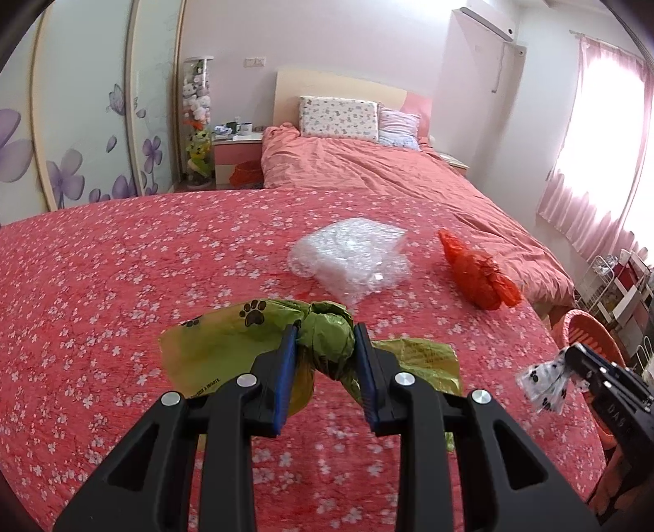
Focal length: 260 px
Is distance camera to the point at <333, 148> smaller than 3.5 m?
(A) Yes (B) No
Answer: A
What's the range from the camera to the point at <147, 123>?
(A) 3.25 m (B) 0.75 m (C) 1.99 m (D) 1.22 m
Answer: D
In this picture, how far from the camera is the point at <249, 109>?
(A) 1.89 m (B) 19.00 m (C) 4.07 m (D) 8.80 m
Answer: A
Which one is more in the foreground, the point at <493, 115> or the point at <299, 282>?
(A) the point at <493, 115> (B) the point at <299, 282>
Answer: B
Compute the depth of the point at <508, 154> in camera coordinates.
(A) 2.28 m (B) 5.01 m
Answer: A
